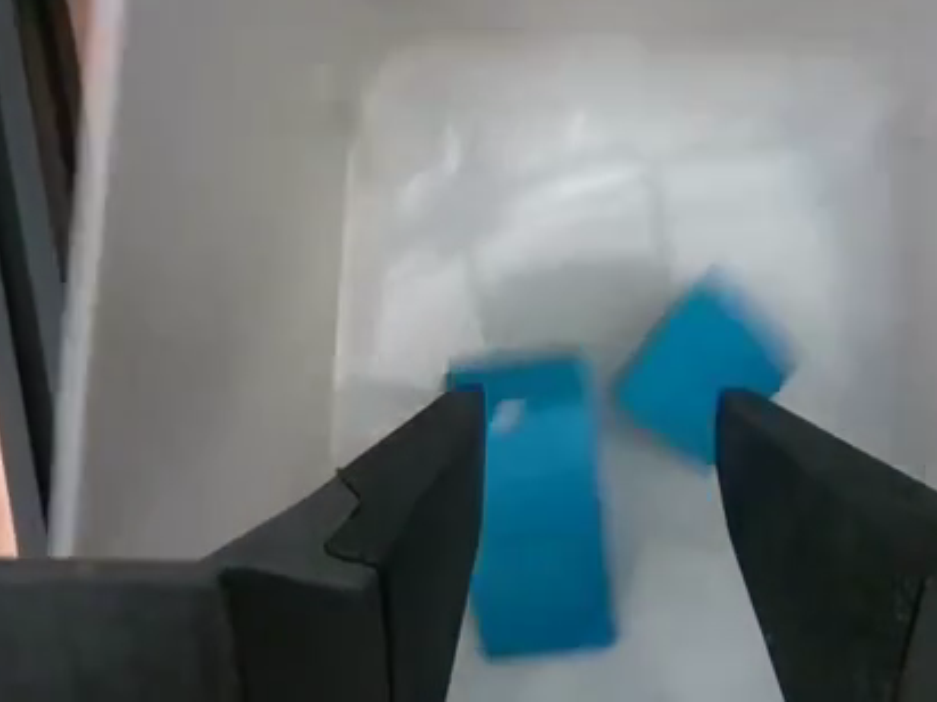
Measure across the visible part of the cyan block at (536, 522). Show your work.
Actual size: about 5.7 cm
Endpoints: (518, 359), (551, 651)
Size in pixels = sqrt((551 - 518)^2 + (651 - 359)^2) = 294 px
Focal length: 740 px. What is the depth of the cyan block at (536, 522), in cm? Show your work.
Depth = focal length * actual size / size in pixels = 740 * 5.7 / 294 = 14.3 cm
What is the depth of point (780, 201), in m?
0.17
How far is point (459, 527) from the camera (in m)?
0.09
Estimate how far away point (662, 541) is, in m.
0.16
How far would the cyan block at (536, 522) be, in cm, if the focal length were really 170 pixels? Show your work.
Depth = focal length * actual size / size in pixels = 170 * 5.7 / 294 = 3.3 cm
